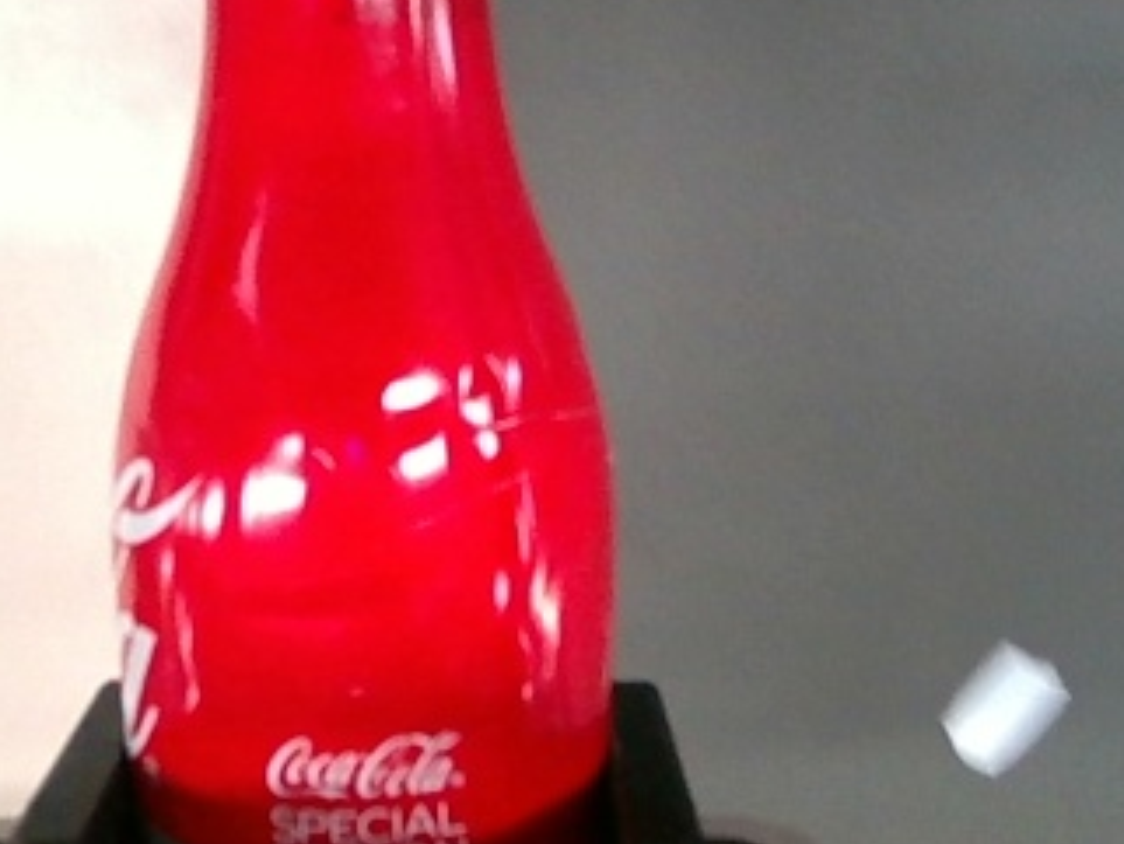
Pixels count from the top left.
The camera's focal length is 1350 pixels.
- Right or left: which direction should I push the bottle seen at (362, 457) to close its gap with the photo's centre line?
- right
- Say someone nudges the bottle seen at (362, 457) straight toward the middle of the picture. Would it slide right or left?
- right
